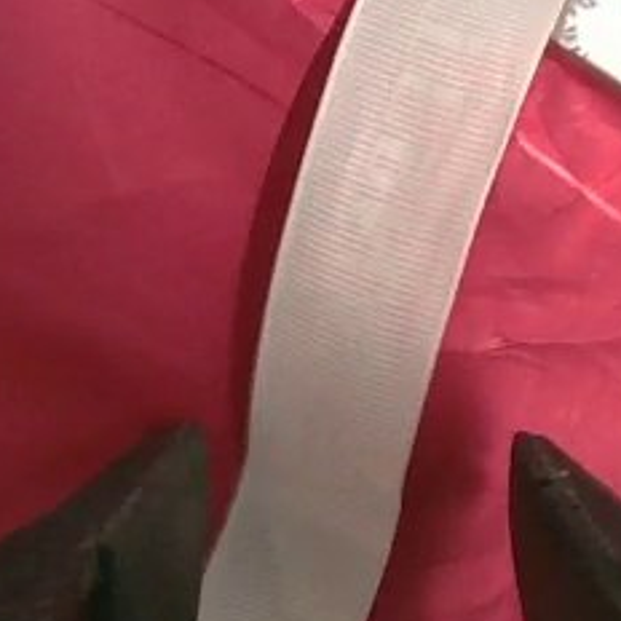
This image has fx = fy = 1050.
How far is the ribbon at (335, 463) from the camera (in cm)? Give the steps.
Real span ≈ 2.2 cm
Opposite edges: (246, 435), (402, 484)
Span in pixels = √((402 - 246)² + (484 - 435)²) = 164 px
Depth = focal length × real span / span in pixels = 1050 × 2.2 / 164 = 14.1 cm
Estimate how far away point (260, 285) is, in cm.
14.2
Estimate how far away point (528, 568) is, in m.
0.126
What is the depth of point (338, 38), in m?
0.137
